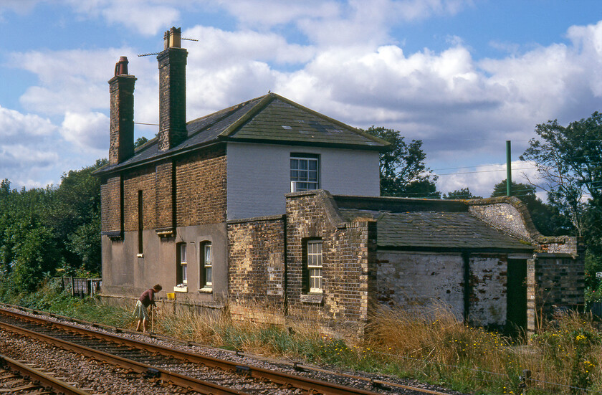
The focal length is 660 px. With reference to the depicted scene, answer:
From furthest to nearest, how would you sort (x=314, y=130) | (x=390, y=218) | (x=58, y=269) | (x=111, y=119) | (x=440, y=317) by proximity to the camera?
(x=58, y=269) > (x=111, y=119) > (x=314, y=130) > (x=390, y=218) > (x=440, y=317)

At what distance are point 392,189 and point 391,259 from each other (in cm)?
3966

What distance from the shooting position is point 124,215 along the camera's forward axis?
2638 centimetres

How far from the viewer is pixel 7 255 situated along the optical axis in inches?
1442

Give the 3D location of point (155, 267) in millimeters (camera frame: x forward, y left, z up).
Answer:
(23750, 5212, -2522)

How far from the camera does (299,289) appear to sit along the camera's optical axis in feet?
53.2

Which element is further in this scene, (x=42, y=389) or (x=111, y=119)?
(x=111, y=119)

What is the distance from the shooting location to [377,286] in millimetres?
14852

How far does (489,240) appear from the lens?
677 inches

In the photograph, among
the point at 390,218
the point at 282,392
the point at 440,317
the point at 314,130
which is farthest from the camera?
the point at 314,130

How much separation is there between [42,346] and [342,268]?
23.1 feet

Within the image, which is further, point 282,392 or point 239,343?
point 239,343

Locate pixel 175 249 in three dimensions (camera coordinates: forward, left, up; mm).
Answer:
(22375, 4231, -1770)

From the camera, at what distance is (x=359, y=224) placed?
562 inches

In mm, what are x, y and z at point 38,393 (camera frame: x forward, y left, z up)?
(9766, 3878, -2889)

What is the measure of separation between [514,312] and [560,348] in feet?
20.0

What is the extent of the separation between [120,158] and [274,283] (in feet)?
41.2

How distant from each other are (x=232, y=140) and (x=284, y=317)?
596cm

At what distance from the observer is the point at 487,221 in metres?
18.8

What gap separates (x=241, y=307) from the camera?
18.4 metres

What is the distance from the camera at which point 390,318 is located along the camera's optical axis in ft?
45.0

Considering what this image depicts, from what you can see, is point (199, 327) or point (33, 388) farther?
point (199, 327)

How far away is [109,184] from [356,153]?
441 inches
